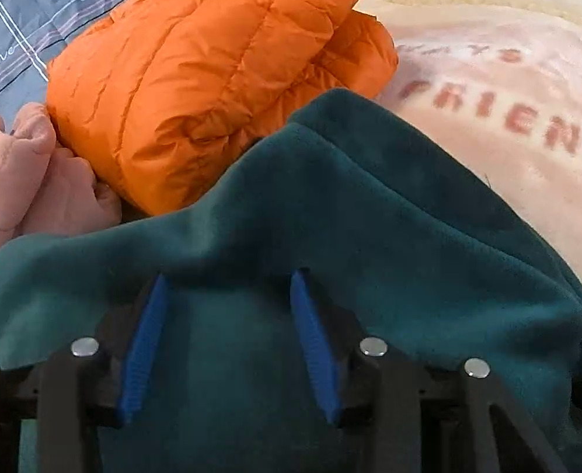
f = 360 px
Q1. Which has the larger depth value, the folded orange puffer jacket at (220,65) or the dark teal fleece garment at (342,240)?
A1. My answer is the folded orange puffer jacket.

Q2. Measure the straight-line distance from the folded orange puffer jacket at (220,65) to the dark teal fleece garment at (342,240). (Unit: cm)
A2. Close to 11.9 cm.

Q3. Estimate the camera's range to the point at (432,76). (Unit: cm)
A3. Depth: 23.4 cm.

